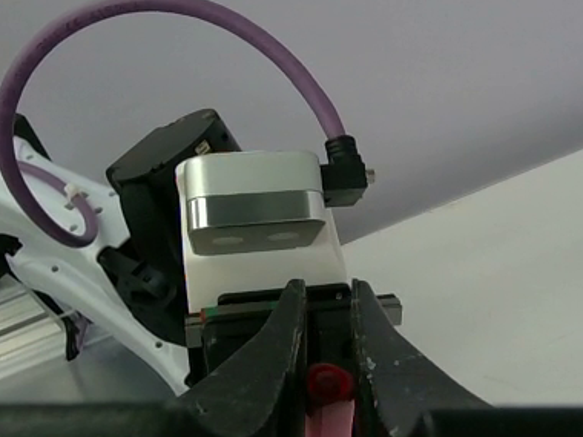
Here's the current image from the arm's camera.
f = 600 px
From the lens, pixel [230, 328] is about 20.4 cm away.
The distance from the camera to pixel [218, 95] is 68.1 cm.
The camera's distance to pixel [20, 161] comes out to 43.3 cm.
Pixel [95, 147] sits 69.6 cm from the camera.
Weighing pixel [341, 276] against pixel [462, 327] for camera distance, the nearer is pixel [341, 276].
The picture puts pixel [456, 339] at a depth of 58.3 cm.
